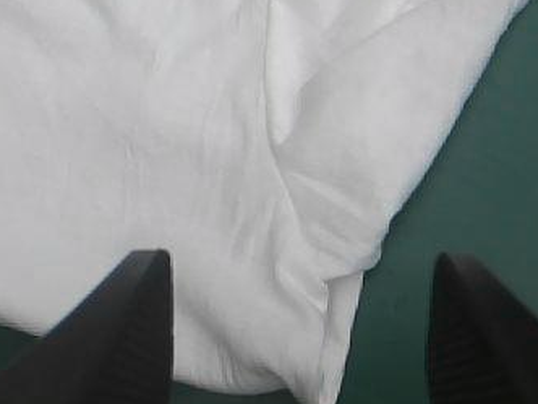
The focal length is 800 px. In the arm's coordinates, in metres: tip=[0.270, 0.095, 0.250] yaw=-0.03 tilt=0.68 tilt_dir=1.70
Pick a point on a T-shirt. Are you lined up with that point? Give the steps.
T-shirt: at (98, 38)
Going straight down, the gripper lands at: (348, 335)
Offset right in the picture ≈ -0.098 m
Offset up in the picture ≈ 0.111 m
Picture right, in the arm's axes = (cos(yaw), sin(yaw)) = (cos(-0.03), sin(-0.03)) = (1.000, -0.030)
Picture up, in the arm's axes = (-sin(yaw), cos(yaw)) = (0.030, 1.000)
Move = offset right × picture right + offset up × picture up = -0.098 × (1.000, -0.030) + 0.111 × (0.030, 1.000) = (-0.095, 0.114) m
Goal = tip + move = (0.270, 0.095) + (-0.095, 0.114) = (0.175, 0.209) m
Distance to move = √((-0.095)² + 0.114²) = 0.148 m
Lined up (within 0.02 m)? 0.148 ≥ 0.02, so no
